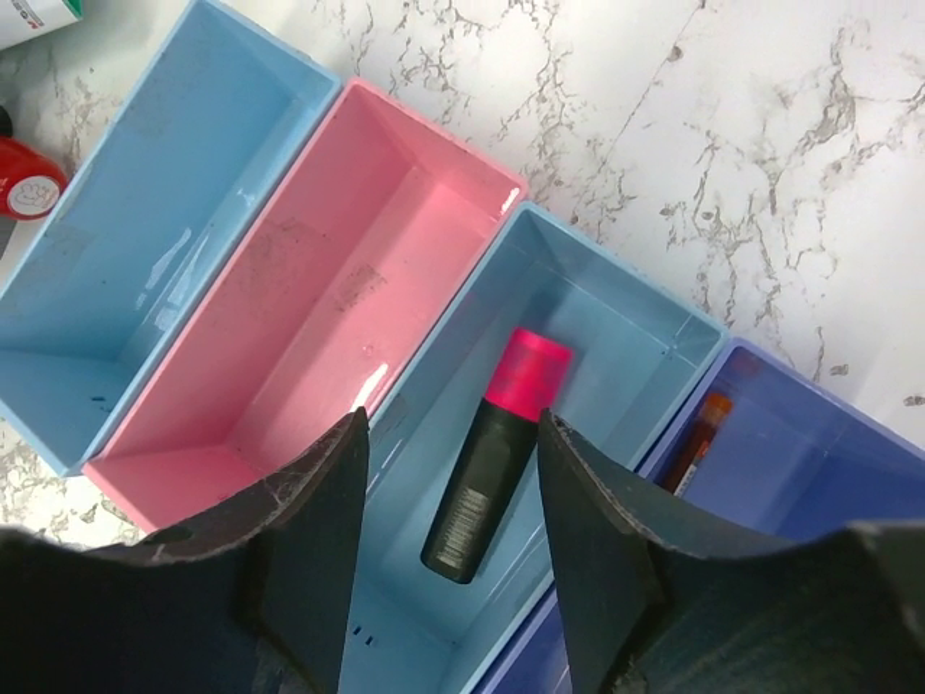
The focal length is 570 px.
Tell me how far into the scene the light blue bin at (226, 107) sits, measured from the camera.
Answer:
243 mm.
gripper aperture needed for the pink cap?
Answer:
25 mm.
Distance from the light blue bin at (226, 107) to the pink cap at (531, 369)?
Answer:
173 mm.
Camera distance of the pink cap?
Answer:
222 mm.
